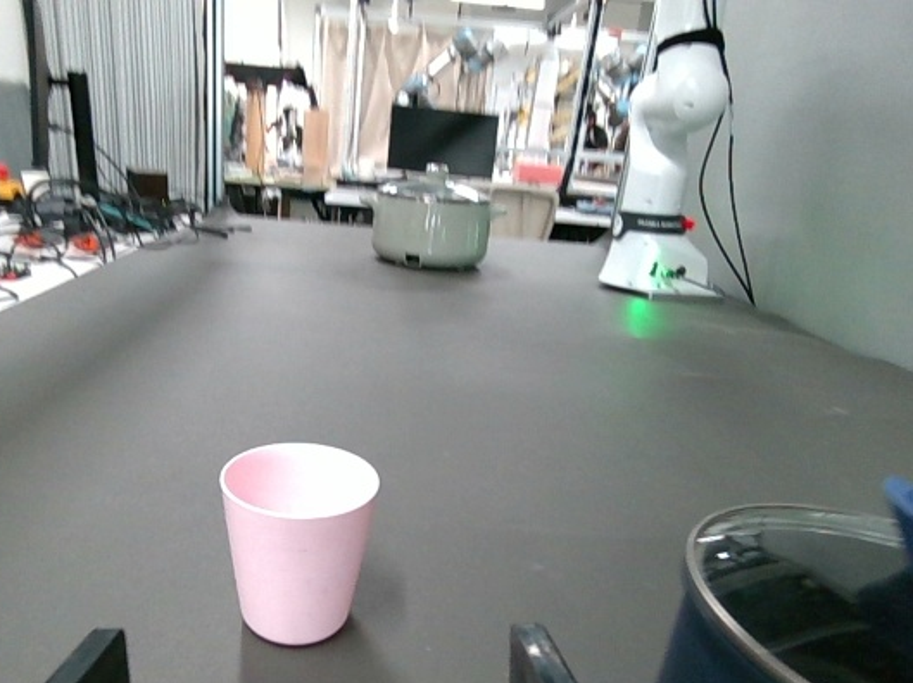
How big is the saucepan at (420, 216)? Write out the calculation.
Actual span: about 24.6 cm
Edges: (375, 216), (496, 216)
Span in pixels = 496 - 375 = 121 px
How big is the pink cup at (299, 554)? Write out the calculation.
Actual span: about 10.1 cm
Edges: (299, 444), (299, 644)
Span in pixels = 644 - 444 = 200 px
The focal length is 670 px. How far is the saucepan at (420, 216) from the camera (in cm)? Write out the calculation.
Depth = focal length * actual span / span in pixels = 670 * 24.6 / 121 = 136.2 cm
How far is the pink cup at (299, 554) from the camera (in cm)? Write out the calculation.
Depth = focal length * actual span / span in pixels = 670 * 10.1 / 200 = 33.8 cm
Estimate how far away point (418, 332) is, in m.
0.897
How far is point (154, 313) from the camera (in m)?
0.895
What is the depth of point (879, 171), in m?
0.955
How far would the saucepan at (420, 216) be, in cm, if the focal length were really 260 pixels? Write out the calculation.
Depth = focal length * actual span / span in pixels = 260 * 24.6 / 121 = 52.9 cm
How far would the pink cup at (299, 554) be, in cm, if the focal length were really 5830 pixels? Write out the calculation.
Depth = focal length * actual span / span in pixels = 5830 * 10.1 / 200 = 294.4 cm
